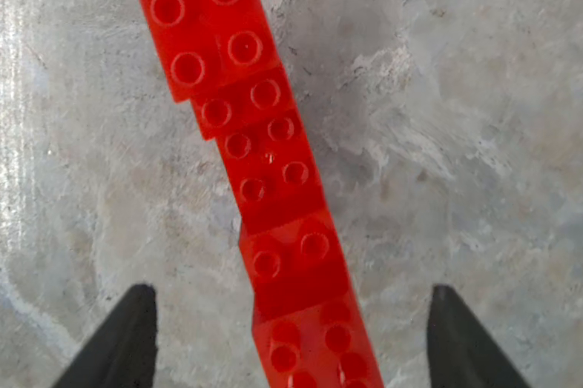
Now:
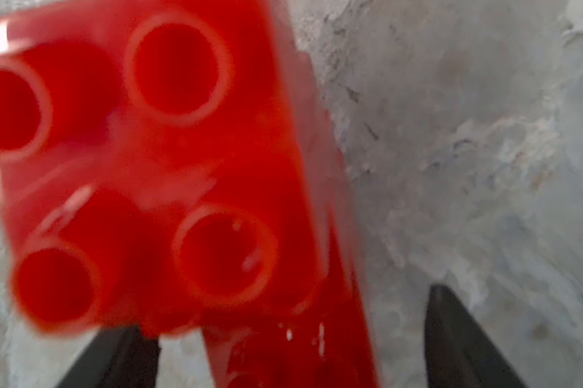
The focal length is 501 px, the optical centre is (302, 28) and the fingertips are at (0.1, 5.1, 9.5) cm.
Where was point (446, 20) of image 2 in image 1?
[338, 0]
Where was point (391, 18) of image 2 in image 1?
[308, 3]
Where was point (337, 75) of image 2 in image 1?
[283, 40]
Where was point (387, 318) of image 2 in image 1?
[333, 185]
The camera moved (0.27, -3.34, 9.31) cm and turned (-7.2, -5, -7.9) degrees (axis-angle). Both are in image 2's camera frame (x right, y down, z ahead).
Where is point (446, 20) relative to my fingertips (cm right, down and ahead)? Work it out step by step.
Same point in image 1: (338, 0)
Lens distortion: small
With the camera's turn undone = (338, 0) rotated by (7.2, 5, 7.9) degrees = (391, -56)
Disparity in y = -56 - 20 = -76 px
Pixels from centre = -56 - 28 = -84 px
Depth = (focal length * move down - pixels from centre * move ahead) / disparity = (501 * (-3.34) - (-84) * 9.31) / (-76) = (-1673.34 - (-782.04)) / (-76) = -891.3 / (-76) = 11.7 cm
Right of the camera = (x - centre x) * depth / focal length = (446 - 302) * 11.7 / 501 = 3.4 cm
Down from the camera = (y - centre y) * depth / focal length = (20 - 28) * 11.7 / 501 = -0.2 cm
Offset = (right, down, depth) - fingertips = (3.4, -0.2, 11.7) - (0.1, 5.1, 9.5) = (3.3, -5.3, 2.2) cm
Would the fingertips close on that exact spot? no
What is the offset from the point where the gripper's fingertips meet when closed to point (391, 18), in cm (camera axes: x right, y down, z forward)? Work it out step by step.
Same point in image 1: (308, 3)
Lens distortion: small
With the camera's turn undone = (308, 3) rotated by (7.2, 5, 7.9) degrees = (360, -57)
Disparity in y = -57 - 18 = -75 px
Pixels from centre = -57 - 28 = -85 px
Depth = (focal length * move down - pixels from centre * move ahead) / disparity = (501 * (-3.34) - (-85) * 9.31) / (-75) = (-1673.34 - (-791.35)) / (-75) = -881.99 / (-75) = 11.8 cm
Right of the camera = (x - centre x) * depth / focal length = (391 - 302) * 11.8 / 501 = 2.1 cm
Down from the camera = (y - centre y) * depth / focal length = (18 - 28) * 11.8 / 501 = -0.2 cm
Offset = (right, down, depth) - fingertips = (2.1, -0.2, 11.8) - (0.1, 5.1, 9.5) = (2.0, -5.3, 2.3) cm
Would the fingertips close on that exact spot? no
